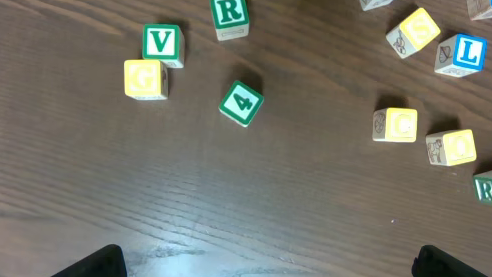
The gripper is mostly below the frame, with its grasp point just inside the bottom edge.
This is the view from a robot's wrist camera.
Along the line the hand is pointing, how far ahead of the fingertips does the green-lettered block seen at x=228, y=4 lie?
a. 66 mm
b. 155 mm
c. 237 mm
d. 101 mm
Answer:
c. 237 mm
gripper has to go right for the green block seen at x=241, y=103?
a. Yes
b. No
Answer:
b. No
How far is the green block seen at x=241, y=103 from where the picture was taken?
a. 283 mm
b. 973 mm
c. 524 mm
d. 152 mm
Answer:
a. 283 mm
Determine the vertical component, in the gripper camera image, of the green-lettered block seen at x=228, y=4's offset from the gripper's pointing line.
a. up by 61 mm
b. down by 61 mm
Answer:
a. up by 61 mm
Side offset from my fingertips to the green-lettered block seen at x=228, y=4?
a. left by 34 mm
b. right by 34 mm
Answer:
a. left by 34 mm
